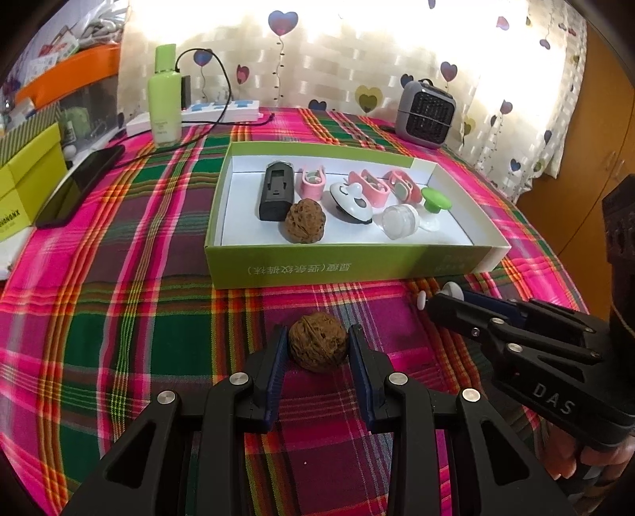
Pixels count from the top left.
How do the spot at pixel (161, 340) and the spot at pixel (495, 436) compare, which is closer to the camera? spot at pixel (495, 436)
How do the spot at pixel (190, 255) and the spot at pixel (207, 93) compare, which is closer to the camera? spot at pixel (190, 255)
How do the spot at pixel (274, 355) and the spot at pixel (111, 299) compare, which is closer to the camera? spot at pixel (274, 355)
